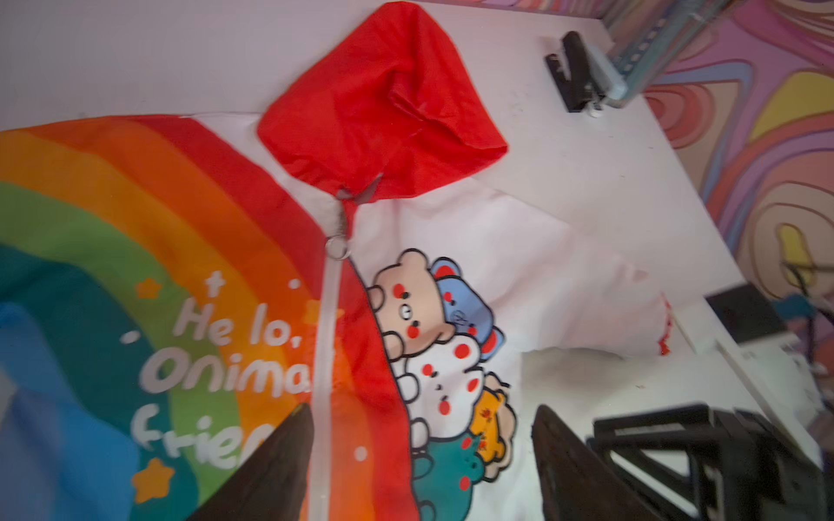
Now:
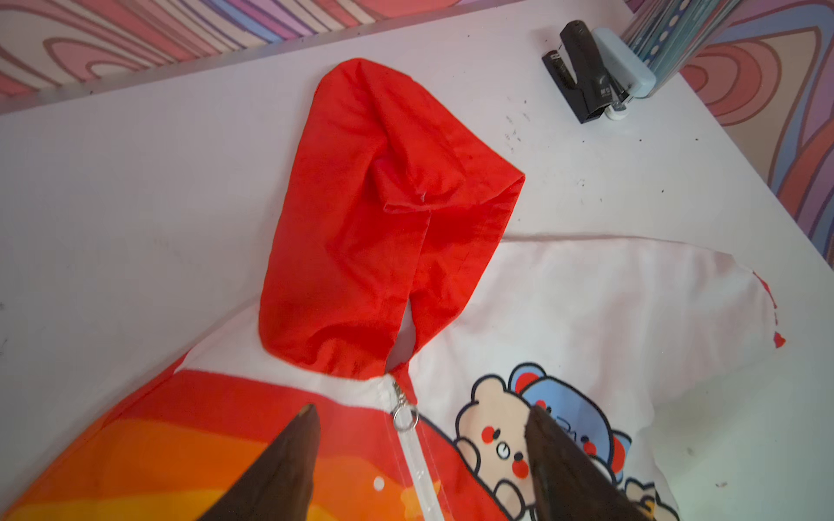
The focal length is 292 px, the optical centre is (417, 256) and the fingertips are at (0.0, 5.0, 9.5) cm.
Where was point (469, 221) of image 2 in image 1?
[450, 151]
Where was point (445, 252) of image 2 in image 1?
[422, 155]
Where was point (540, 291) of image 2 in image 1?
[483, 221]
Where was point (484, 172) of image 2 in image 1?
[478, 128]
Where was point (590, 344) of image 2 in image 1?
[506, 276]
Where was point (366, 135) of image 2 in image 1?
[399, 52]
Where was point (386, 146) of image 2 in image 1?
[411, 67]
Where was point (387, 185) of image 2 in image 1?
[400, 86]
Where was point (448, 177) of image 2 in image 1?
[448, 107]
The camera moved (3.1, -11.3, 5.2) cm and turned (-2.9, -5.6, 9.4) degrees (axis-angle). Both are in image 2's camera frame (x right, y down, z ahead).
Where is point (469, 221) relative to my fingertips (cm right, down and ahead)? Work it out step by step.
Match in image 1: (450, 151)
Lens distortion: small
Without the rotation = (450, 151) rotated by (2.9, 5.6, -9.4) degrees = (461, 126)
Parallax in y = 126 − 221 = -95 px
Pixels from centre = 126 − 256 = -130 px
Depth = (focal length × move down − pixels from centre × move ahead) / parallax = (292 × (-11.3) − (-130) × 5.2) / (-95) = (-3299.6 − (-676)) / (-95) = -2623.6 / (-95) = 27.6 cm
Right of the camera ≈ 4.9 cm
Down from the camera ≈ -3.1 cm
From the fingertips = (right, down, depth) − fingertips = (4.9, -3.1, 27.6) − (0.0, 5.0, 9.5) = (4.9, -8.1, 18.1) cm
Is that point where the fingertips would close? no
